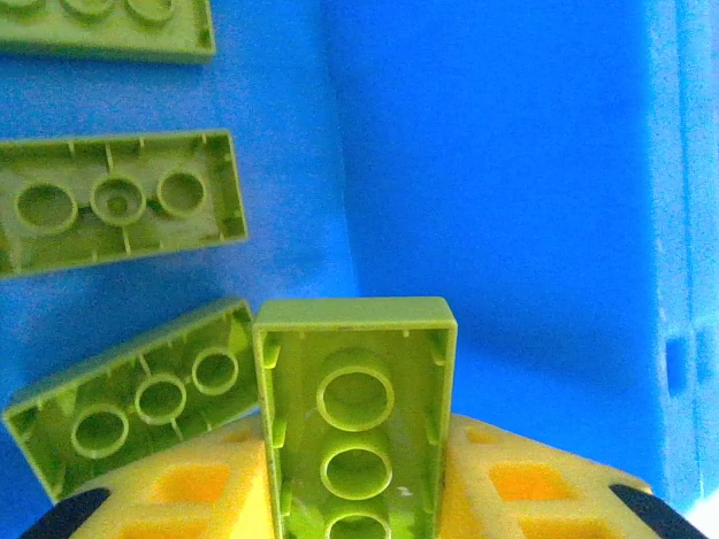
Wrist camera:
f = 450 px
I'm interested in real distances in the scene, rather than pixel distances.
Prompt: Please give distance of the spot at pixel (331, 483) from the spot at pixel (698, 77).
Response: ~4.0 in.

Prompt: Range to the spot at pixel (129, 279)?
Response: ~5.3 in.

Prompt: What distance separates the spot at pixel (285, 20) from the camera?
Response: ~6.1 in.

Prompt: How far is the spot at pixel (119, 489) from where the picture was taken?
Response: ~2.4 in.

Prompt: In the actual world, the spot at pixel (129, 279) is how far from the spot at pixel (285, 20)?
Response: ~4.0 in.

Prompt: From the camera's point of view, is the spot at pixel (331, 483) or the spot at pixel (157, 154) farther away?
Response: The spot at pixel (157, 154).

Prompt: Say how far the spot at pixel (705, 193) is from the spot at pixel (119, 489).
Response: ~4.5 in.

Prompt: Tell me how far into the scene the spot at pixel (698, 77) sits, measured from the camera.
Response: ~3.4 in.

